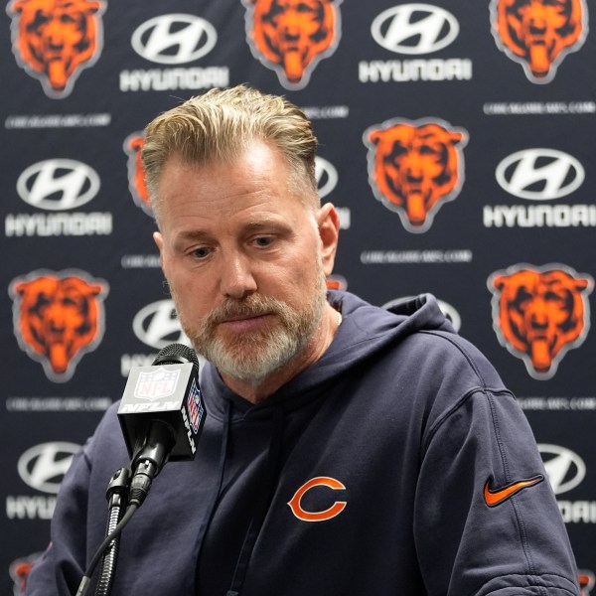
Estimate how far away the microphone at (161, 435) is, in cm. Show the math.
Edge pixels: (184, 344), (127, 504)
True span across the view ≈ 13.0 cm
Span in pixels = √((184 - 127)² + (504 - 344)²) = 170 px
Focal length ≈ 3880 px
Depth = focal length · true span / span in pixels = 3880 · 13.0 / 170 = 296.7 cm
